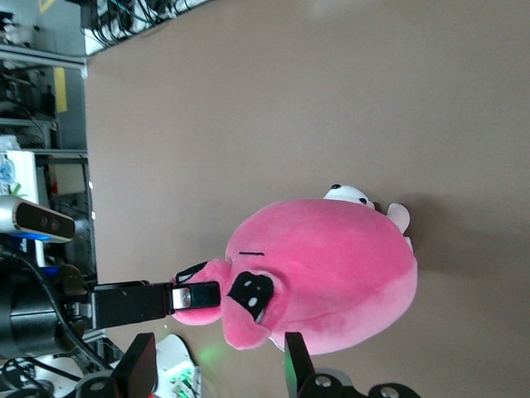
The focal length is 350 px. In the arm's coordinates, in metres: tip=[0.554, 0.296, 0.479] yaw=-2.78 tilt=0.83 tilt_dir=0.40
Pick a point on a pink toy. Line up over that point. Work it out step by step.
Pink toy: pixel (323, 268)
Where the gripper would land: (377, 275)
Offset right in the picture: about -0.025 m
Offset up in the picture: about 0.007 m
Picture right, in the arm's axes = (cos(yaw), sin(yaw)) = (cos(-2.78), sin(-2.78)) = (-0.935, -0.354)
Picture up, in the arm's axes = (-sin(yaw), cos(yaw)) = (0.354, -0.935)
Move = offset right * picture right + offset up * picture up = -0.025 * (-0.935, -0.354) + 0.007 * (0.354, -0.935) = (0.026, 0.002) m
Target = tip + move = (0.554, 0.296) + (0.026, 0.002) = (0.580, 0.298) m
Distance to move = sqrt(0.026^2 + 0.002^2) = 0.026 m
Lined up to begin with (within 0.02 m)? 0.026 >= 0.02, so no
